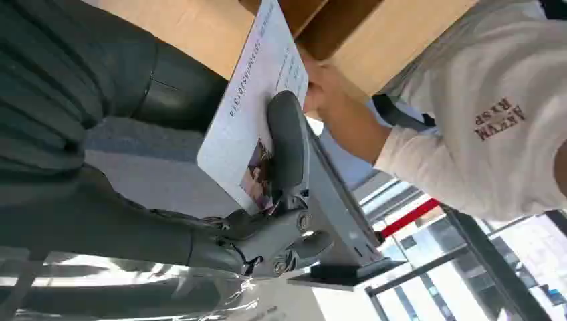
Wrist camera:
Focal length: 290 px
Tell me the distance from the camera to point <168, 21>. Answer in cm. Leave out the unit.
30
i need the depth for point <415, 98>
Answer in cm. Leave out the unit.
79
Could you tell me how far apart point <168, 21> and point <391, 90> really are? Answer in cm. Leave out the unit.
73
Between point <391, 90> and point <190, 27>, what's closest to the camera?
point <190, 27>
Is point <374, 263> nearer the camera than point <407, 119>, or is it the reverse?
point <407, 119>
Give me the depth of point <321, 282>. Answer in cm. Leave out the unit.
114
